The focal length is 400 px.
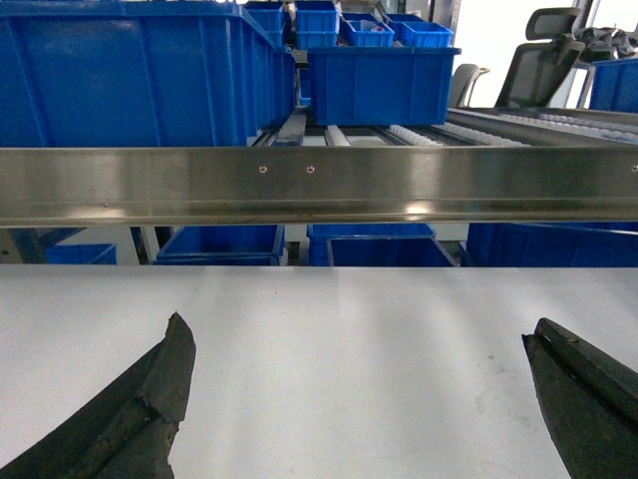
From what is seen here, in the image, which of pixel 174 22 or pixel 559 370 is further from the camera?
pixel 174 22

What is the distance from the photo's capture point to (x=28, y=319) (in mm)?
485

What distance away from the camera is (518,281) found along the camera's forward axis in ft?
1.86

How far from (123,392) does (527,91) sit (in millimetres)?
2136

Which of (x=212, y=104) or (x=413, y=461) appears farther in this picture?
(x=212, y=104)

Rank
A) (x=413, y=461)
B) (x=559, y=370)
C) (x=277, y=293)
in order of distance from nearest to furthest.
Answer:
(x=559, y=370) < (x=413, y=461) < (x=277, y=293)

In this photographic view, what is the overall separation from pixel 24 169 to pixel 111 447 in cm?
52.2

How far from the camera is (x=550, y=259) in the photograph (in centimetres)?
84.2

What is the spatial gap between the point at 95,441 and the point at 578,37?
9.476 ft

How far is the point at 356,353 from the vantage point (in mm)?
440

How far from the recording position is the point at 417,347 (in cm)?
45.0

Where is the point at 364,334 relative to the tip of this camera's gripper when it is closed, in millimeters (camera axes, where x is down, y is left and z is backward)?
(77, -34, -368)

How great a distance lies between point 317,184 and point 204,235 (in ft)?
3.42

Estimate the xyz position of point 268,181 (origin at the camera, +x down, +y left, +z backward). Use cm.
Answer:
(-8.2, 7.1, -49.0)

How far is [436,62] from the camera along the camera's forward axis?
2.942 feet

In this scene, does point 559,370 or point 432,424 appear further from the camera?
point 432,424

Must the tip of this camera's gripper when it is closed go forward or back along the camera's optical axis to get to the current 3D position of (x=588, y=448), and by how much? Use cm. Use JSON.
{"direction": "back", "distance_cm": 2.2}

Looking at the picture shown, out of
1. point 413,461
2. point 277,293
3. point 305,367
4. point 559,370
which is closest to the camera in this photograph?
point 559,370

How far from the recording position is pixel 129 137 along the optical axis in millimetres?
477

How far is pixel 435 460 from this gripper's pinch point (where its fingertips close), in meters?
0.29

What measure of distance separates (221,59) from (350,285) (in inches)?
12.41

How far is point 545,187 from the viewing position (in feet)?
1.70

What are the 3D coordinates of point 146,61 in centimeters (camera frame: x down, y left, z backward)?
(-20.4, 19.6, -43.7)

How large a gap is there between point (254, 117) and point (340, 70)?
15.58 inches

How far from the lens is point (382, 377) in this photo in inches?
16.23

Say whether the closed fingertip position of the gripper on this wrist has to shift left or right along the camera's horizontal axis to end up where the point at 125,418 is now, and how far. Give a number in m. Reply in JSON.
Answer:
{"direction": "left", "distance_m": 0.046}

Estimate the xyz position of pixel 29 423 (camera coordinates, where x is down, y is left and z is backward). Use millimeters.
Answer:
(158, 268, -364)
